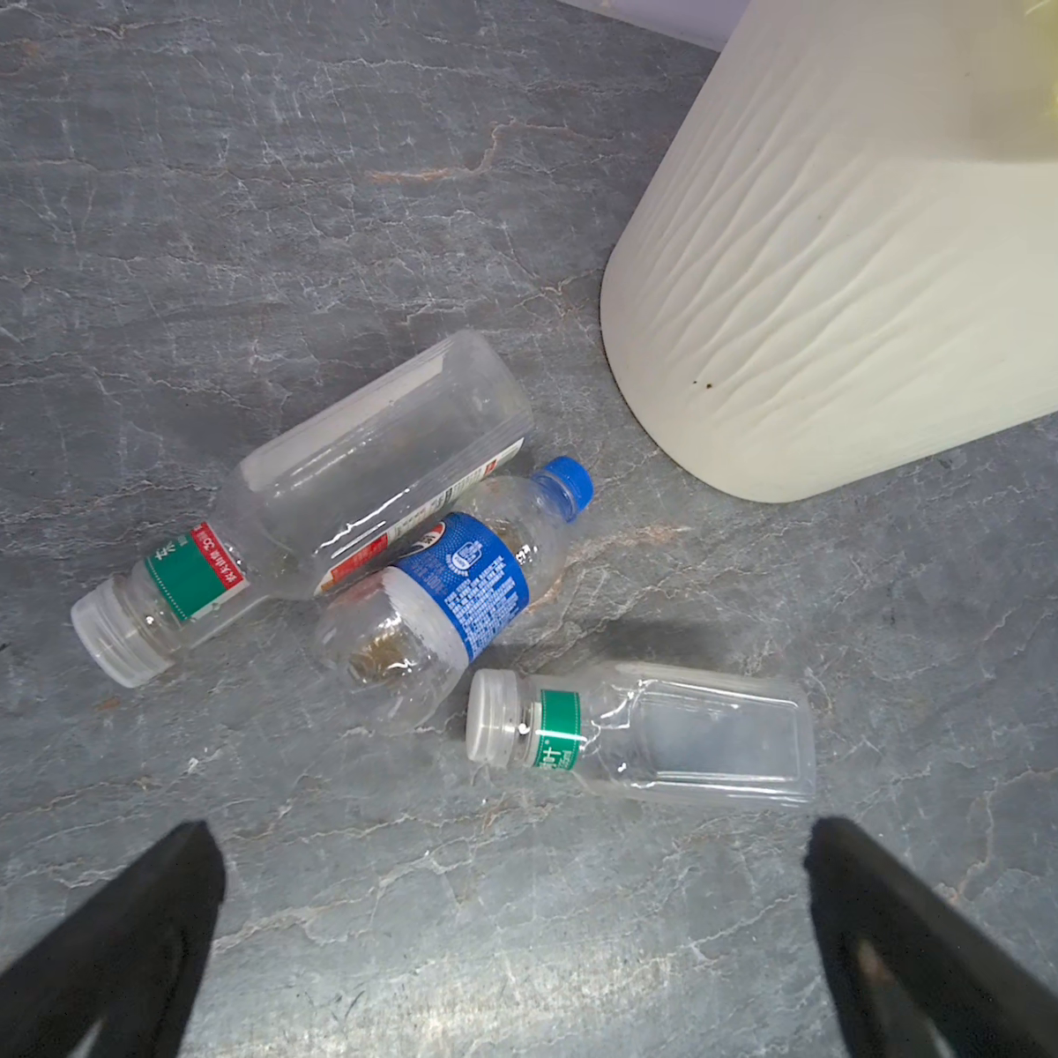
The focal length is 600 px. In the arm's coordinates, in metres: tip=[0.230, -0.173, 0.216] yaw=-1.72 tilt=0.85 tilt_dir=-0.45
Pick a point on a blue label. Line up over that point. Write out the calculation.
Blue label: at (464, 567)
Spot straight below the gripper: (354, 784)
Offset right in the picture ≈ 0.035 m
Offset up in the picture ≈ 0.085 m
Picture right, in the arm's axes = (cos(yaw), sin(yaw)) = (cos(-1.72), sin(-1.72)) = (-0.149, -0.989)
Picture up, in the arm's axes = (-sin(yaw), cos(yaw)) = (0.989, -0.149)
Move = offset right × picture right + offset up × picture up = 0.035 × (-0.149, -0.989) + 0.085 × (0.989, -0.149) = (0.079, -0.047) m
New position = tip + move = (0.230, -0.173) + (0.079, -0.047) = (0.309, -0.220) m
Length of the move = √(0.079² + (-0.047)²) = 0.092 m
Already lined up (within 0.02 m)? 0.092 ≥ 0.02, so no
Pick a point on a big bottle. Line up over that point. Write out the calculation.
Big bottle: at (340, 487)
Spot straight below the gripper: (354, 784)
Offset right in the picture ≈ -0.021 m
Offset up in the picture ≈ 0.113 m
Picture right, in the arm's axes = (cos(yaw), sin(yaw)) = (cos(-1.72), sin(-1.72)) = (-0.149, -0.989)
Picture up, in the arm's axes = (-sin(yaw), cos(yaw)) = (0.989, -0.149)
Move = offset right × picture right + offset up × picture up = -0.021 × (-0.149, -0.989) + 0.113 × (0.989, -0.149) = (0.115, 0.004) m
New position = tip + move = (0.230, -0.173) + (0.115, 0.004) = (0.345, -0.169) m
Length of the move = √(0.115² + 0.004²) = 0.115 m
Already lined up (within 0.02 m)? 0.115 ≥ 0.02, so no
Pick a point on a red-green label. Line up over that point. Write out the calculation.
Red-green label: at (193, 567)
Spot straight below the gripper: (354, 784)
Offset right in the picture ≈ -0.075 m
Offset up in the picture ≈ 0.080 m
Picture right, in the arm's axes = (cos(yaw), sin(yaw)) = (cos(-1.72), sin(-1.72)) = (-0.149, -0.989)
Picture up, in the arm's axes = (-sin(yaw), cos(yaw)) = (0.989, -0.149)
Move = offset right × picture right + offset up × picture up = -0.075 × (-0.149, -0.989) + 0.080 × (0.989, -0.149) = (0.090, 0.062) m
New position = tip + move = (0.230, -0.173) + (0.090, 0.062) = (0.320, -0.111) m
Length of the move = √(0.090² + 0.062²) = 0.109 m
Already lined up (within 0.02 m)? 0.109 ≥ 0.02, so no
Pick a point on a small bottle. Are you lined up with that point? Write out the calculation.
Small bottle: at (658, 733)
Spot straight below the gripper: (354, 784)
Offset right in the picture ≈ 0.129 m
Offset up in the picture ≈ 0.020 m
Picture right, in the arm's axes = (cos(yaw), sin(yaw)) = (cos(-1.72), sin(-1.72)) = (-0.149, -0.989)
Picture up, in the arm's axes = (-sin(yaw), cos(yaw)) = (0.989, -0.149)
Move = offset right × picture right + offset up × picture up = 0.129 × (-0.149, -0.989) + 0.020 × (0.989, -0.149) = (0.001, -0.131) m
New position = tip + move = (0.230, -0.173) + (0.001, -0.131) = (0.231, -0.304) m
Length of the move = √(0.001² + (-0.131)²) = 0.131 m
Lined up (within 0.02 m)? 0.131 ≥ 0.02, so no
